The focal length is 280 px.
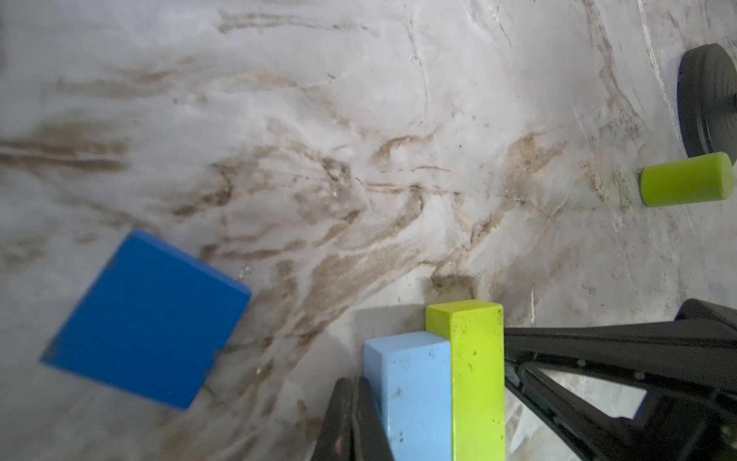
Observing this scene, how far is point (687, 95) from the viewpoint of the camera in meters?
0.26

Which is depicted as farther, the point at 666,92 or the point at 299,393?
the point at 666,92

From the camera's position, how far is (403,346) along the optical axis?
0.10 meters

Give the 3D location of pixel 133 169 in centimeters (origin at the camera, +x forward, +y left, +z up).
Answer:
(7.2, 6.3, 1.5)

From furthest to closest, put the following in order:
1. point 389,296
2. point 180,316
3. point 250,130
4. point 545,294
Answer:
point 545,294 > point 389,296 > point 250,130 > point 180,316

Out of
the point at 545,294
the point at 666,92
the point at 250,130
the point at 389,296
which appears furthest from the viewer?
the point at 666,92

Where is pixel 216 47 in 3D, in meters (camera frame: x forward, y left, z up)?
(0.083, 0.046, 0.051)

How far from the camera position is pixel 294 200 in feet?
0.30

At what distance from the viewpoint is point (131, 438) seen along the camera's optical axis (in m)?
0.07

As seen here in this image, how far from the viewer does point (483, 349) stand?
0.358ft

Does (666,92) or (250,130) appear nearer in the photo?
(250,130)

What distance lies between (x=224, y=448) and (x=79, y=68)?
10.3cm

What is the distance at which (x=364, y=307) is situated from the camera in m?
0.10

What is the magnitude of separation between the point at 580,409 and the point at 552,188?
0.10 metres

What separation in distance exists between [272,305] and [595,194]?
0.690 feet

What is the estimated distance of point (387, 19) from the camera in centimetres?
11.4

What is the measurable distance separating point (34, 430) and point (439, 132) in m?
0.15

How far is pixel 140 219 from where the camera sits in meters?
0.07

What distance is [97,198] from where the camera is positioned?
0.222 ft

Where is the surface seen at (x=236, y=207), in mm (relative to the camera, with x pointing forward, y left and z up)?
(84, 40, 6)

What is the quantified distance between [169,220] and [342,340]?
6.5cm

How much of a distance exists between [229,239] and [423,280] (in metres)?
0.07
